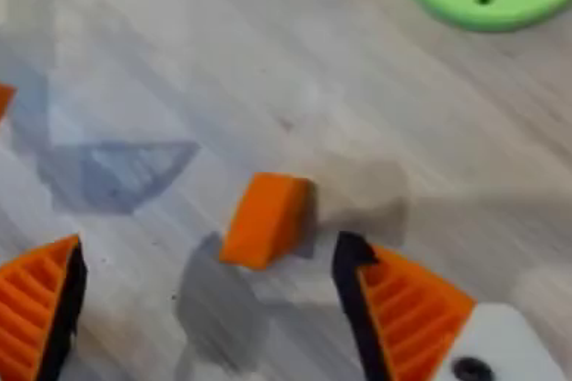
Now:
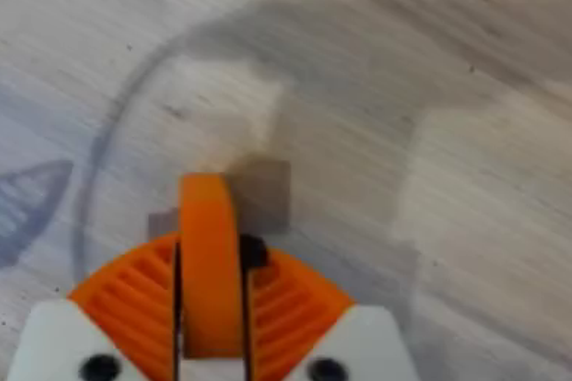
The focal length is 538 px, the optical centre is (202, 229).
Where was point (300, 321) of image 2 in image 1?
moved
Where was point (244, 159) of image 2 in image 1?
[329, 173]
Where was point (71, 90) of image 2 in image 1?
[214, 92]
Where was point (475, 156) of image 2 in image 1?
[521, 213]
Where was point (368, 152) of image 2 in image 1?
[431, 189]
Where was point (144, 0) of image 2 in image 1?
[286, 40]
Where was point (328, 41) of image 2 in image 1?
[417, 96]
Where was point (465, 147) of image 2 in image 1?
[513, 204]
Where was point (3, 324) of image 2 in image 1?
[103, 261]
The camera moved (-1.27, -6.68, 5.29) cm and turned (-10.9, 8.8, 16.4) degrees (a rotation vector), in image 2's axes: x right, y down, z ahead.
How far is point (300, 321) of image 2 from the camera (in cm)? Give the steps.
In image 1: it moved, so can't triangulate
Estimated depth ≈ 16.5 cm
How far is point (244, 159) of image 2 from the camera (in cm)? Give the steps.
In image 1: (329, 173)
Lens distortion: small
Without the rotation = (329, 173) rotated by (10.9, -8.8, -16.4) degrees = (213, 47)
Shift in y = 47 - 159 = -112 px
Pixels from centre = 47 - 229 = -182 px
Depth = (focal length · move down - pixels from centre · move ahead) / shift = (538 · (-6.68) - (-182) · 5.29) / (-112) = (-3593.84 - (-962.78)) / (-112) = -2631.06 / (-112) = 23.5 cm
